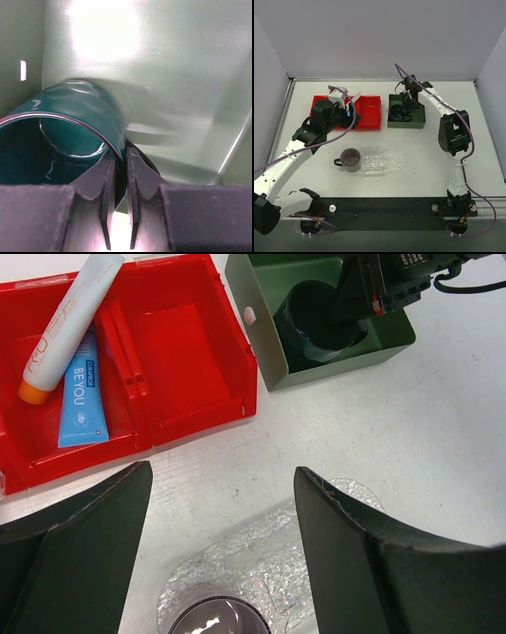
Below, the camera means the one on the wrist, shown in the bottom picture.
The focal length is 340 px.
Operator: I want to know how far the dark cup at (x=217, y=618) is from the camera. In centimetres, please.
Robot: 27.5 centimetres or so.
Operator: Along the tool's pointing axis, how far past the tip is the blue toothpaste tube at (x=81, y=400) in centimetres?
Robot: 14.6 centimetres in the pointing direction.
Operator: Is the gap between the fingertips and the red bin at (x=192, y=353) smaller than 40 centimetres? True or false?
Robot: True
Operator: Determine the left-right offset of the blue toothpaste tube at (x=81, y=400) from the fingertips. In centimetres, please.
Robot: 14.5 centimetres to the left, roughly.
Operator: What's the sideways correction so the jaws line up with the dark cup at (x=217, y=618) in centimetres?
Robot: It comes to 0.7 centimetres to the left.
